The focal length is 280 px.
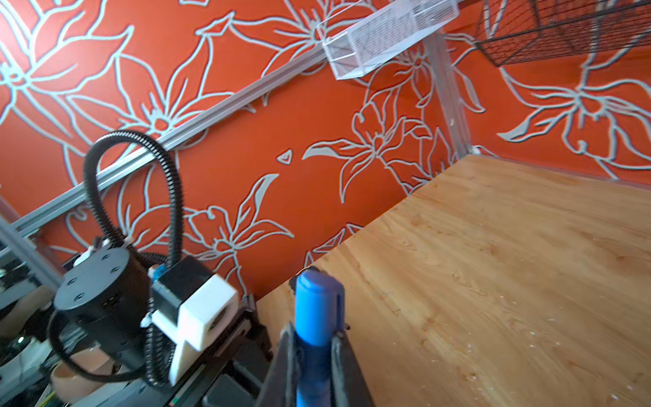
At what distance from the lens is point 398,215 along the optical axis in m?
0.76

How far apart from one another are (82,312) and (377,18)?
60.6 cm

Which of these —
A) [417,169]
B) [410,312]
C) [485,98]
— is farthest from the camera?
[417,169]

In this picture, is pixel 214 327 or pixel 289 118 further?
pixel 289 118

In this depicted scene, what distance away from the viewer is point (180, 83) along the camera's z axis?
57.9 cm

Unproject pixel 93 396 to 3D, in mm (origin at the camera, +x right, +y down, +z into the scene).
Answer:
(-556, 431, 686)

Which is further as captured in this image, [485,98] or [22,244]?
[485,98]

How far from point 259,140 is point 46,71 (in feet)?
1.36

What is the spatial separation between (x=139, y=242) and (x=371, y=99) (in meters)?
0.66

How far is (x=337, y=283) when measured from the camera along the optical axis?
96 millimetres

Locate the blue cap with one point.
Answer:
(316, 323)

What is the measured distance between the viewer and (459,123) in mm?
825

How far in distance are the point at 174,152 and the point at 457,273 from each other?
2.044 feet

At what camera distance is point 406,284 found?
1.857ft

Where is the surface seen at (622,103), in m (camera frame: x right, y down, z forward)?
(0.503, -0.161, 0.491)

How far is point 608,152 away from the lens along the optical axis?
549mm

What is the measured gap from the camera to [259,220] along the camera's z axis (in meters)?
0.72

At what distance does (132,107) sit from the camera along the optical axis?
56.1 cm
